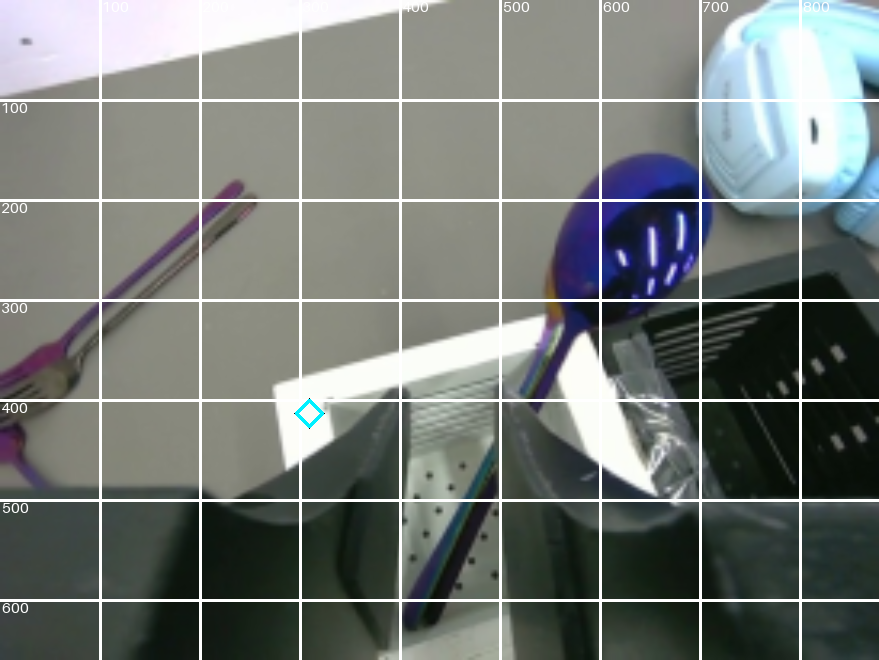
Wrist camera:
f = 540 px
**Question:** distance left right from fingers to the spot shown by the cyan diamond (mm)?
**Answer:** left by 45 mm

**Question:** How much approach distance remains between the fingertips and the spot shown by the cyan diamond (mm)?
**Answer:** about 9 mm

